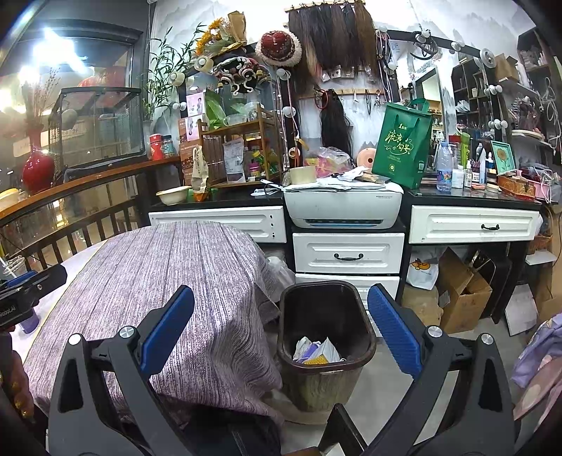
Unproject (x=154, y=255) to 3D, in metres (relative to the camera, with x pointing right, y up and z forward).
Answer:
(-0.339, -0.076, 0.497)

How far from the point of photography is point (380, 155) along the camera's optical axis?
0.777m

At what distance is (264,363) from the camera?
334 mm

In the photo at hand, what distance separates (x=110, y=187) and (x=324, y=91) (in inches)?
64.71

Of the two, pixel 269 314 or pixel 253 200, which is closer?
pixel 269 314

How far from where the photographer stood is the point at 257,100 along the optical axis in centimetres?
103.4

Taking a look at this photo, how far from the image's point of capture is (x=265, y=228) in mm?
850

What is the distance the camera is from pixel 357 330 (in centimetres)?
48.8

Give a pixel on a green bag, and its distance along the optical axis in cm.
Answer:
[402,147], 67.8 cm

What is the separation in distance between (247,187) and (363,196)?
2.021 feet

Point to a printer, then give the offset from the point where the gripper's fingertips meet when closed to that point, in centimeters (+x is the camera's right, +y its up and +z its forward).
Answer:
[342,205], offset (20.1, 11.0, 56.8)

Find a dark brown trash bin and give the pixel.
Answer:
[325, 346]

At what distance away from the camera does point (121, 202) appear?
1.394 m

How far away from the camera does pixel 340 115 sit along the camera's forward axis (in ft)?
3.017

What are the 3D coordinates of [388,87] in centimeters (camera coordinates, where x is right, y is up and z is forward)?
(51.5, 67.8, 79.5)

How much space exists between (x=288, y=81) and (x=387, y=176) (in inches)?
26.74

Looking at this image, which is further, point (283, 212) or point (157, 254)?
point (283, 212)

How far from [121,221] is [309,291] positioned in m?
1.595

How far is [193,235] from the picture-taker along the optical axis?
2.013 ft

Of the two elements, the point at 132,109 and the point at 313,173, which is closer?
the point at 313,173
